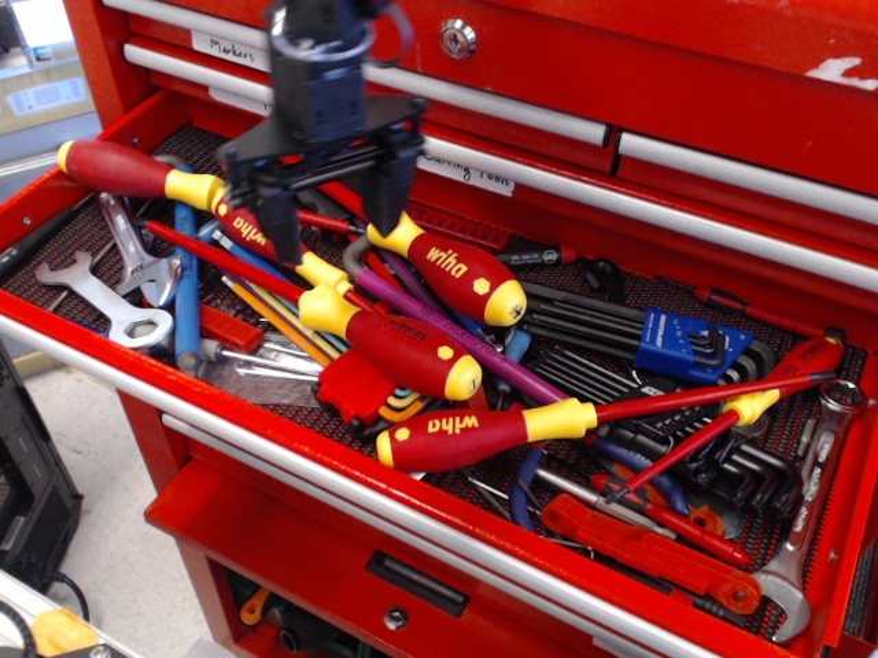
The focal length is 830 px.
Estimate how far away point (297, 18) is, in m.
0.326
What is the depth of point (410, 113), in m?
0.384
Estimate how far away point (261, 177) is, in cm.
36.8
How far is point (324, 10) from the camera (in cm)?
31.9
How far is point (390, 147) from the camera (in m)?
0.396
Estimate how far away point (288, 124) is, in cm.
37.3
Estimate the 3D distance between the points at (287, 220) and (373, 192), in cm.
6.0
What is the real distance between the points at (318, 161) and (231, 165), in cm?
4.5
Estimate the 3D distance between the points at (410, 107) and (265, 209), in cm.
8.3
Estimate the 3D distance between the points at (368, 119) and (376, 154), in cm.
2.0
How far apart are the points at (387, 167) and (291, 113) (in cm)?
5.3
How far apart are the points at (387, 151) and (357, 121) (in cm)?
3.1
